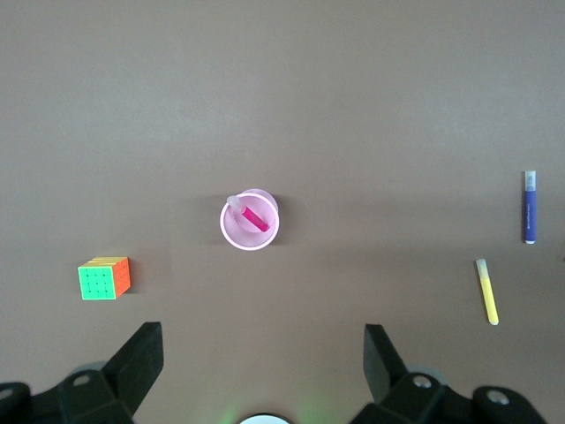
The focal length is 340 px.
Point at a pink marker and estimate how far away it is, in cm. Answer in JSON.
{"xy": [234, 202], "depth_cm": 50.5}
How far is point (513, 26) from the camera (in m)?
0.555
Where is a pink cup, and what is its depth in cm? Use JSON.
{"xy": [242, 234], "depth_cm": 58.3}
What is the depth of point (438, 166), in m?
0.597
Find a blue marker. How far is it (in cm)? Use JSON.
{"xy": [531, 208], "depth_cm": 59.7}
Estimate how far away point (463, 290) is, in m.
0.635
